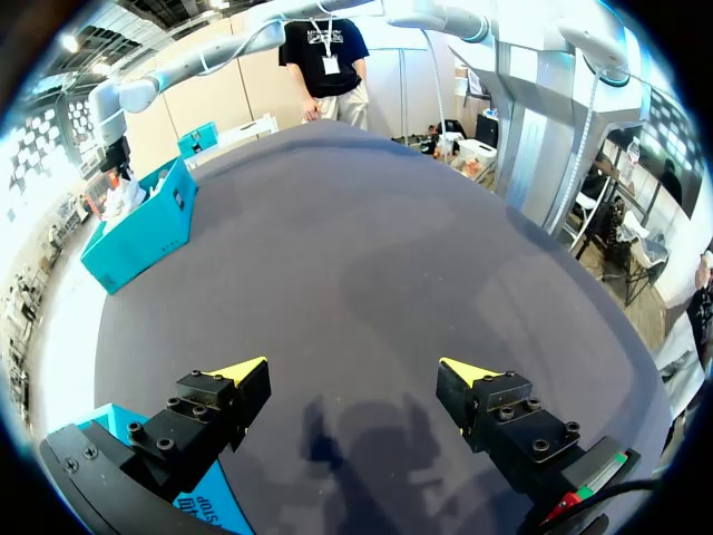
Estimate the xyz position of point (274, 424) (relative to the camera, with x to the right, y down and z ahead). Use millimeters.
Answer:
(-86, 163, 206)

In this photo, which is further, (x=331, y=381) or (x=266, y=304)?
(x=266, y=304)

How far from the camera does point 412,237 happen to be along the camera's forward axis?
1.204ft

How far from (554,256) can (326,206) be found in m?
0.447

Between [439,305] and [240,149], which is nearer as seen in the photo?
[439,305]

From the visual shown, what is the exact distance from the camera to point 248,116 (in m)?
1.700

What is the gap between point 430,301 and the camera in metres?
0.290

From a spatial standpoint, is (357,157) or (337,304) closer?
(337,304)

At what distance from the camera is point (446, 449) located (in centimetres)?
17.3

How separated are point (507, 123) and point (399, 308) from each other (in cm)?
76.5

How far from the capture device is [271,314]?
29.8 centimetres

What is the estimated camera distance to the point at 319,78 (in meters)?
1.069

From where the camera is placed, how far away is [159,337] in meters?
0.281

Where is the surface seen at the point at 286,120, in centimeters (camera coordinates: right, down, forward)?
(-65.8, -147.7, 188.0)

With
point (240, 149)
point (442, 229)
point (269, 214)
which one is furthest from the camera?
point (240, 149)

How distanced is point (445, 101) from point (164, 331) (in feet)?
10.588

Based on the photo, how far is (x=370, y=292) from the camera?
30.8 cm

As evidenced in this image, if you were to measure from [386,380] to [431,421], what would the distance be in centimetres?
6.8

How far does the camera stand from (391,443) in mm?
187

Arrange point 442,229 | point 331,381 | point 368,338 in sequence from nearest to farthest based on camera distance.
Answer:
point 331,381 < point 368,338 < point 442,229

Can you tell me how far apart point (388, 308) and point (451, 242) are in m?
0.160

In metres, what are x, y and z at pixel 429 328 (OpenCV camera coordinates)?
(0.089, 0.066, 0.266)

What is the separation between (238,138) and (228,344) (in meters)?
1.557
